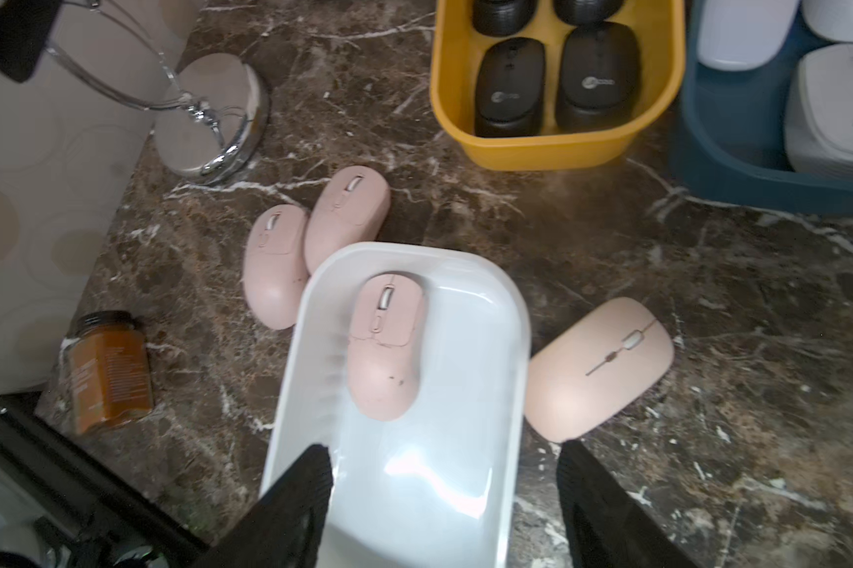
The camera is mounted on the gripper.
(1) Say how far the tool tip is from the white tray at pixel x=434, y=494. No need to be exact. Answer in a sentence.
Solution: The distance separating the white tray at pixel x=434, y=494 from the fingertips is 8 in.
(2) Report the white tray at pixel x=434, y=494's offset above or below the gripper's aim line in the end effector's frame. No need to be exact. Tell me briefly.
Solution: Move 7 in down.
